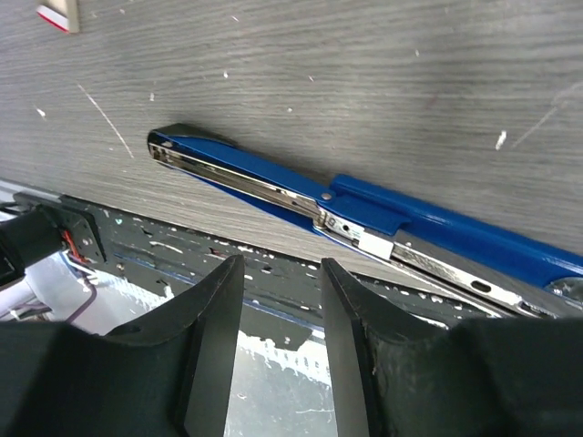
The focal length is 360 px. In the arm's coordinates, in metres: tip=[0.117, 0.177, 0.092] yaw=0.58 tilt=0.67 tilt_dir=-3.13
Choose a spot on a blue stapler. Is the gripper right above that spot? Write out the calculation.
Blue stapler: at (480, 264)
Where the gripper would land: (344, 209)
Offset right in the picture ~ 0.070 m
Offset up in the picture ~ -0.012 m
Picture right, in the arm's axes = (cos(yaw), sin(yaw)) = (cos(0.58), sin(0.58)) = (0.836, 0.548)
Picture up, in the arm's axes = (-sin(yaw), cos(yaw)) = (-0.548, 0.836)
Move = offset right * picture right + offset up * picture up = 0.070 * (0.836, 0.548) + (-0.012) * (-0.548, 0.836) = (0.065, 0.028) m
Target = tip + move = (0.117, 0.177) + (0.065, 0.028) = (0.182, 0.205) m
Distance to move = sqrt(0.065**2 + 0.028**2) = 0.071 m
Lined up (within 0.02 m)? 0.071 >= 0.02, so no
